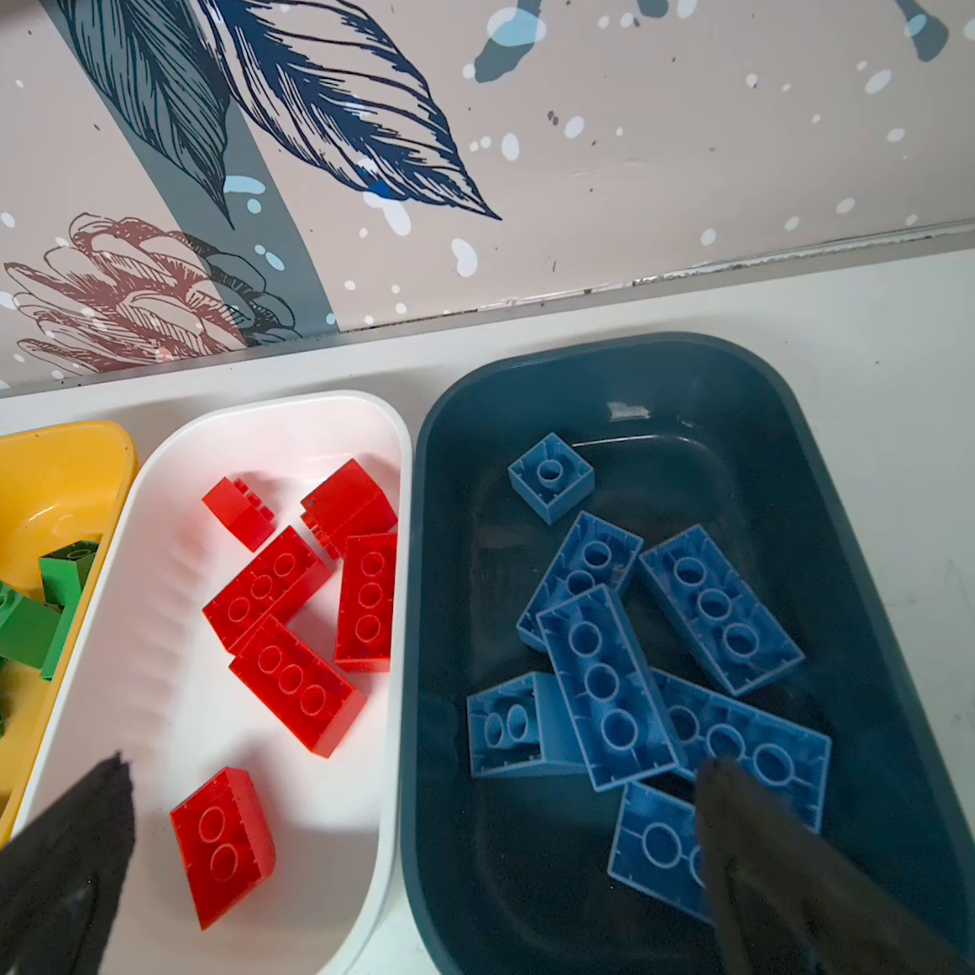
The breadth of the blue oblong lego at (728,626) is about 4 cm.
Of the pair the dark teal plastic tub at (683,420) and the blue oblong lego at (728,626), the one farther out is the dark teal plastic tub.
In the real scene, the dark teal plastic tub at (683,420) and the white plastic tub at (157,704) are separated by 31 cm, point to point.
